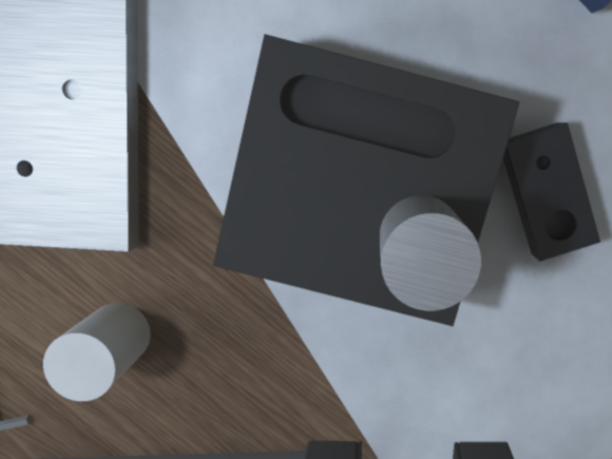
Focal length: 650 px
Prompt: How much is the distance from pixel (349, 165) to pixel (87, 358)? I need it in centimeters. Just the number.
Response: 17

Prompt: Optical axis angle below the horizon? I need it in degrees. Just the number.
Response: 78

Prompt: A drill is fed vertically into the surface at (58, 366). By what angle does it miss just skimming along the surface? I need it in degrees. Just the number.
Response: 90

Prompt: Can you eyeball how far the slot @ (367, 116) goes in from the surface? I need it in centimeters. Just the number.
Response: 1

